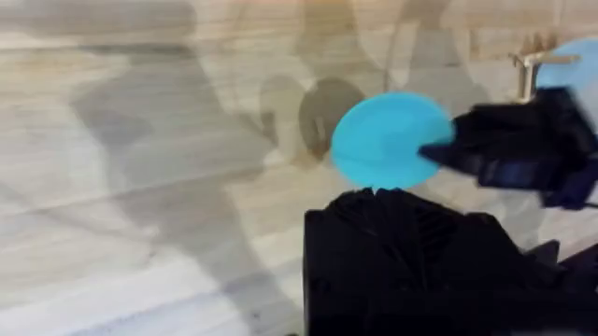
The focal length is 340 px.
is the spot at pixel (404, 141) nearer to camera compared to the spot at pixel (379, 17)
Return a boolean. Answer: True
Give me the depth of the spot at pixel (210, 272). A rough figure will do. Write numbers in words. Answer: Forty centimetres
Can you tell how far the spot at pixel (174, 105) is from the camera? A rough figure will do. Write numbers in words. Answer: Thirty-four centimetres
